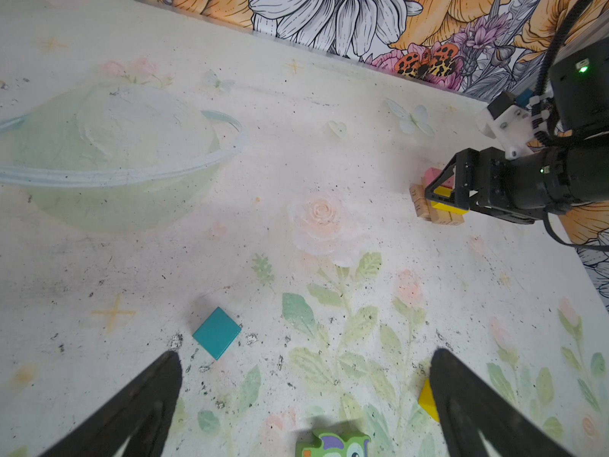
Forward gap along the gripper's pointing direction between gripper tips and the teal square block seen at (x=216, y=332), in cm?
10.0 cm
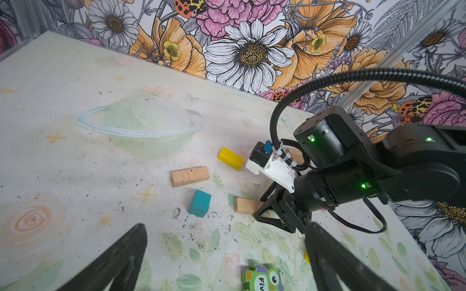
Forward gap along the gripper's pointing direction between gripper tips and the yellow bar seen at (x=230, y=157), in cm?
27.8 cm
